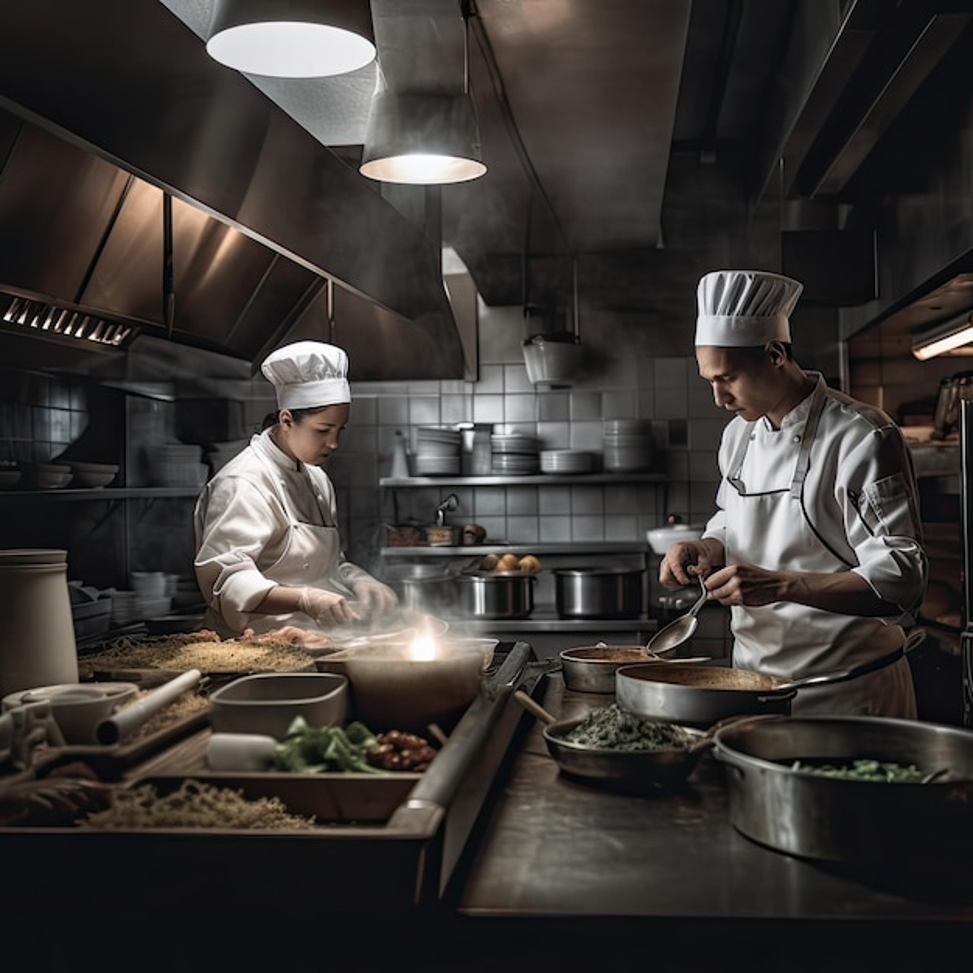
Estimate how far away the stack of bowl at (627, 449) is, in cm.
545.7
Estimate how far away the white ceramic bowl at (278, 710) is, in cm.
148.9
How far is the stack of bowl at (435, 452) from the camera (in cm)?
548.0
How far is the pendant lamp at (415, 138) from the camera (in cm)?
238.9
